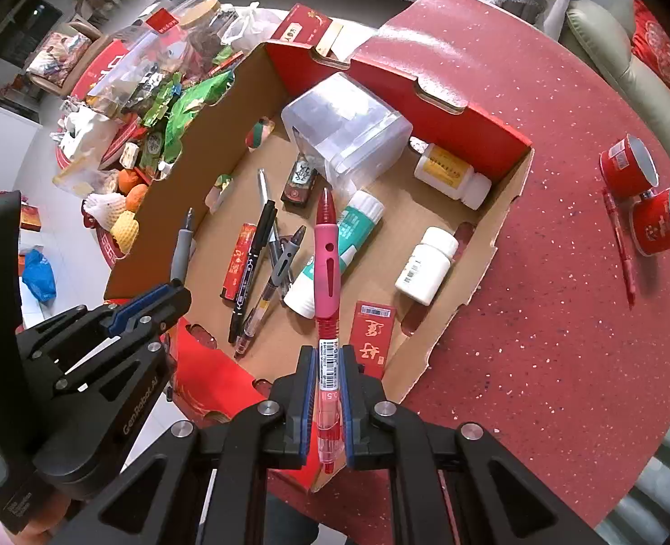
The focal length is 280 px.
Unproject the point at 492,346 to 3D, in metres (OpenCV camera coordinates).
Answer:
(0.144, 0.066, 0.219)

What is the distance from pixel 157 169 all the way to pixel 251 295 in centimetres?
44.1

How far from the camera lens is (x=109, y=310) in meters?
0.130

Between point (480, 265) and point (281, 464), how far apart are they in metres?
0.148

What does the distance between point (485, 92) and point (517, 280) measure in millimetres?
212

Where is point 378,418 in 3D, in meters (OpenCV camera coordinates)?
(0.012, 0.040, 0.070)

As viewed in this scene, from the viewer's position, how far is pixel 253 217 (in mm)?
264

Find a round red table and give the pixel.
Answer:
(552, 335)

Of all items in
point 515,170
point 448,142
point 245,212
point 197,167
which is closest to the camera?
point 515,170

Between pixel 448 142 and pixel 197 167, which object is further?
pixel 197 167

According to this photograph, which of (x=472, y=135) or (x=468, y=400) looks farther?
(x=468, y=400)

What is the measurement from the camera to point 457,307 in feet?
0.499

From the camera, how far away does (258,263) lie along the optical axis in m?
0.257

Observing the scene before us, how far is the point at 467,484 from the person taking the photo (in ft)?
0.151

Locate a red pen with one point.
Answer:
(622, 249)

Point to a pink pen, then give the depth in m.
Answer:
[326,262], 0.116 m

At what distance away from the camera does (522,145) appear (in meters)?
0.147

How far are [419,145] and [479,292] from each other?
148mm

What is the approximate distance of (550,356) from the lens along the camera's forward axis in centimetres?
20.6

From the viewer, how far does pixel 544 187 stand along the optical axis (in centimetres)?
21.9
